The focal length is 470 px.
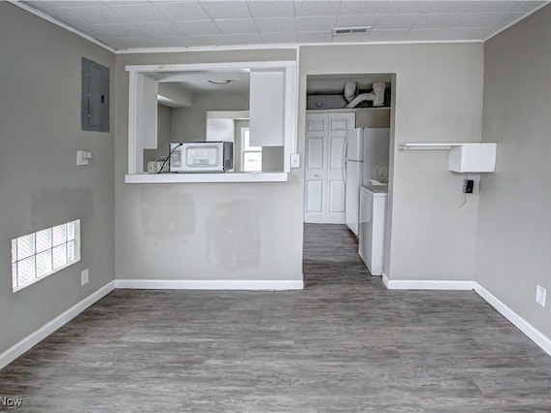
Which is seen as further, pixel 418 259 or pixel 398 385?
pixel 418 259

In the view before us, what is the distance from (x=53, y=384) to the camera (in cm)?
255

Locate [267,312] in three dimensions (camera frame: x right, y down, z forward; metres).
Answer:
(-0.07, 0.84, 3.76)

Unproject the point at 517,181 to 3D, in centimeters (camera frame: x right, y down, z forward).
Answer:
(177, -18, 345)

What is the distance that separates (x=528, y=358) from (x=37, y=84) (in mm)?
3540

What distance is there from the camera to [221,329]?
340cm

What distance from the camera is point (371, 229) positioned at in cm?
496

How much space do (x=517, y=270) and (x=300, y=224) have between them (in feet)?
5.95

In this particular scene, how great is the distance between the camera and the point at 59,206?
3.39m

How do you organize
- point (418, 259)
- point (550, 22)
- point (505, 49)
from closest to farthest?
point (550, 22) → point (505, 49) → point (418, 259)

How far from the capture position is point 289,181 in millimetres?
4312

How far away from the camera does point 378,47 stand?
415cm

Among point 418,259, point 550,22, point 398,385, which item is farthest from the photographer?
point 418,259

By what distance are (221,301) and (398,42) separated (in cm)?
271

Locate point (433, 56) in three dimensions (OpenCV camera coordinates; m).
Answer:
(1.38, -1.31, 4.12)

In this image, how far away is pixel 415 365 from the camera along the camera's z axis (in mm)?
2782

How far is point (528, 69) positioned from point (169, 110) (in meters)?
6.08

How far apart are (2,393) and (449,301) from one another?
3258 millimetres

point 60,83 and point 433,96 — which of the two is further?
point 433,96

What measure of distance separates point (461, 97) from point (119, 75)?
3051 millimetres

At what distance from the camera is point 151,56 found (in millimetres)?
4300

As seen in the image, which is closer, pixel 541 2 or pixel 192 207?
pixel 541 2

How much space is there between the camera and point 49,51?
10.5 feet
